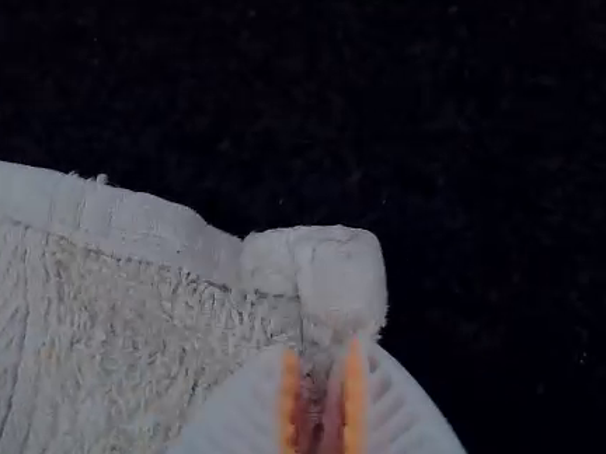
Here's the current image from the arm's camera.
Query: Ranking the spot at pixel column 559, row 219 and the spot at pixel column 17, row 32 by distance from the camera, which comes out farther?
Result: The spot at pixel column 17, row 32.
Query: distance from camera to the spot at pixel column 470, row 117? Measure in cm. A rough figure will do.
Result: 12 centimetres.
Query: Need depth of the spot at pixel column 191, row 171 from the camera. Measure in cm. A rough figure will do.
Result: 13 centimetres.
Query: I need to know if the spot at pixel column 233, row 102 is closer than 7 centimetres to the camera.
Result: No.
